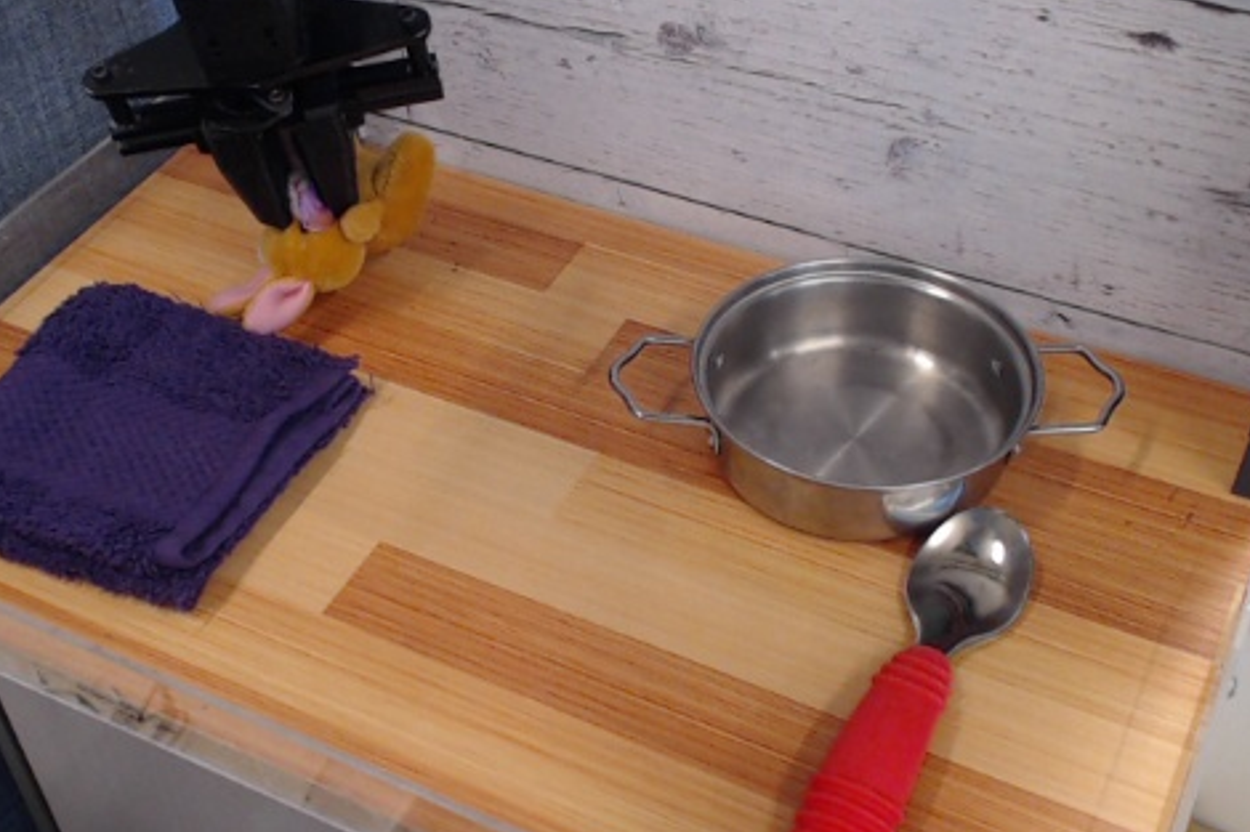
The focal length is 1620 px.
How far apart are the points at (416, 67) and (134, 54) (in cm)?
8.2
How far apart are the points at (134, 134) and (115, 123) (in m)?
0.006
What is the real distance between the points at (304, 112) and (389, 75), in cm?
2.8
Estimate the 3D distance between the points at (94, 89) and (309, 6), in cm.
6.7
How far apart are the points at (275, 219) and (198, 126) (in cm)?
4.7
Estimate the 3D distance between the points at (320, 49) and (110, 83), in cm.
6.2
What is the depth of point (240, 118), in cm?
48.2
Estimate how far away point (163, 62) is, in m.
0.472
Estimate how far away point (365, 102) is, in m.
0.488
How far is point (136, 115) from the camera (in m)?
0.488
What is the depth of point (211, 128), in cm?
47.8
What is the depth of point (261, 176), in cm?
49.7
